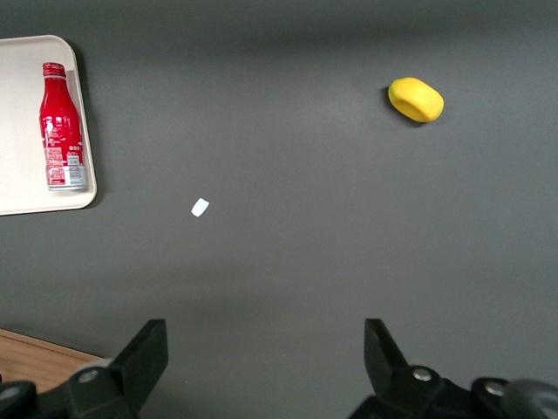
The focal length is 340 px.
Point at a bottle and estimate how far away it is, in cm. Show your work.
Position in the image: (60, 127)
Edge pixels: (53, 62), (68, 189)
Apparent size = √((68 − 53)² + (189 − 62)²) = 128 px
Physical size ≈ 18.9 cm
Distance = focal length × physical size ÷ apparent size = 340 × 18.9 ÷ 128 = 50.2 cm
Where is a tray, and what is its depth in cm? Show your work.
Position in the image: (23, 175)
Edge pixels: (34, 37), (49, 211)
Apparent size = √((49 − 34)² + (211 − 37)²) = 175 px
Physical size ≈ 27.4 cm
Distance = focal length × physical size ÷ apparent size = 340 × 27.4 ÷ 175 = 53.2 cm
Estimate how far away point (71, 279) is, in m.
0.57
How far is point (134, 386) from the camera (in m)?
0.11
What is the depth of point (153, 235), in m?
0.56
